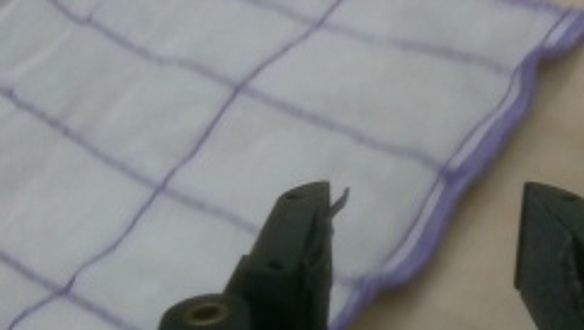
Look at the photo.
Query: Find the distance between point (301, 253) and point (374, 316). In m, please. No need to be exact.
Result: 0.08 m
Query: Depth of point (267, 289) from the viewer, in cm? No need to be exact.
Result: 7 cm
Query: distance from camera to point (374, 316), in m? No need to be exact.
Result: 0.15 m
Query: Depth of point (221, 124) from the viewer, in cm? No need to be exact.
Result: 20 cm
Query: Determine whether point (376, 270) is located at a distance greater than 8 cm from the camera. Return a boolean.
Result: true
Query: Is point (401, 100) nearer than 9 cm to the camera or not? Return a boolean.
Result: false
